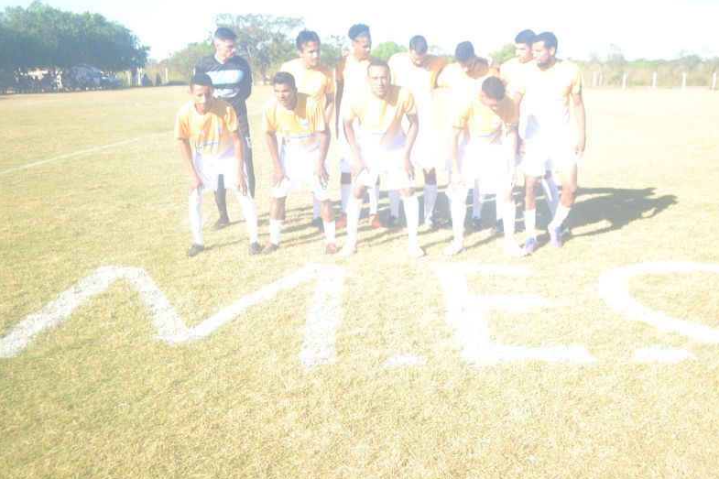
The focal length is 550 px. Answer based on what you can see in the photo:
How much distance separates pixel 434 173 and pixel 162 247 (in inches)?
130

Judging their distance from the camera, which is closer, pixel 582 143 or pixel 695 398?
pixel 695 398

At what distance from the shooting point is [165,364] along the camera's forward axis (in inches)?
147

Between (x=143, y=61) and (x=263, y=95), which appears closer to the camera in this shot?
(x=263, y=95)

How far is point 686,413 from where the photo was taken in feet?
9.80

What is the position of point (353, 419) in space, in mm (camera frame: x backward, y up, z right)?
(-3098, -995, -32)

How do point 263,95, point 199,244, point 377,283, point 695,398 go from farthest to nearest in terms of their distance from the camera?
1. point 263,95
2. point 199,244
3. point 377,283
4. point 695,398

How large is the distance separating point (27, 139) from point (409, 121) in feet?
43.6

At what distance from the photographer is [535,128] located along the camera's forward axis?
6.20m

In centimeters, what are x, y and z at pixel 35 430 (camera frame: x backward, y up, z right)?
(-313, -103, -174)

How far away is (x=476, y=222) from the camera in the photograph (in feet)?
22.7

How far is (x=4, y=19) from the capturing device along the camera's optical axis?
5991 centimetres

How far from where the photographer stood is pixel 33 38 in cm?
5370

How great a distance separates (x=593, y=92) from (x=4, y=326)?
49.9 metres

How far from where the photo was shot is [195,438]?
300 centimetres

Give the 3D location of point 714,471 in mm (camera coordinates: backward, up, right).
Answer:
(-2560, -1111, 1703)

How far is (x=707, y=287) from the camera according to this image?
15.4ft

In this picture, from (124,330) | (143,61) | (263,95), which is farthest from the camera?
(143,61)

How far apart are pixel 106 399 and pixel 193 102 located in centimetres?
327

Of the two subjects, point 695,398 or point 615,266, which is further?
point 615,266

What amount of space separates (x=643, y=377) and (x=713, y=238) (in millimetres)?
3660

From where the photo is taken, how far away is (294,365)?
3.68m

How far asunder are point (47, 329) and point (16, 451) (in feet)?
5.05
